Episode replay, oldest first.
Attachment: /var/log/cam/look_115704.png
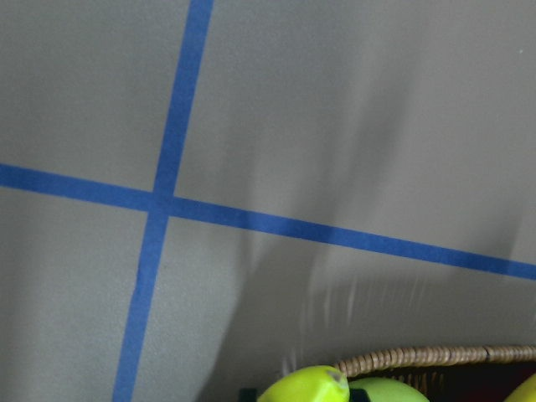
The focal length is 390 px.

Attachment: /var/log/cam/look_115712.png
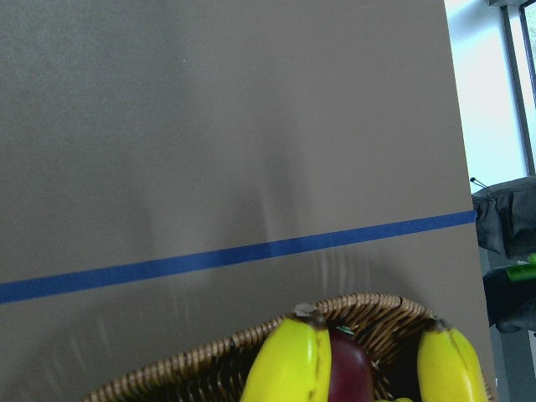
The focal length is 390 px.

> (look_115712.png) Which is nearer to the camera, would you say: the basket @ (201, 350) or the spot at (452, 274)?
The basket @ (201, 350).
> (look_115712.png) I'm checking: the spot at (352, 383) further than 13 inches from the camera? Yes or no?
No.
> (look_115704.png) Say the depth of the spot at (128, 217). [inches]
7.3 inches.
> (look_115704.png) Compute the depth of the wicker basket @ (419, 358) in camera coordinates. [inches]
7.4 inches.
